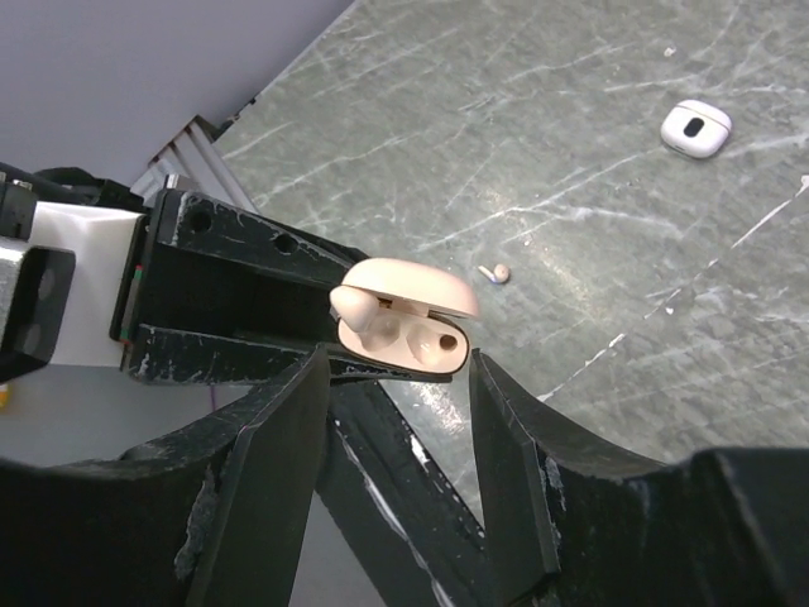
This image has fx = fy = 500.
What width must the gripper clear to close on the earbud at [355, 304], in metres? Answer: roughly 0.018 metres
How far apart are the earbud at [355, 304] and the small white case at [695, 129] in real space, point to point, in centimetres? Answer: Around 40.8 centimetres, point to point.
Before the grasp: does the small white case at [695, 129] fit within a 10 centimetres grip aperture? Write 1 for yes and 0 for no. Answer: 1
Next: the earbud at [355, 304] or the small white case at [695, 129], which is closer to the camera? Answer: The earbud is closer to the camera.
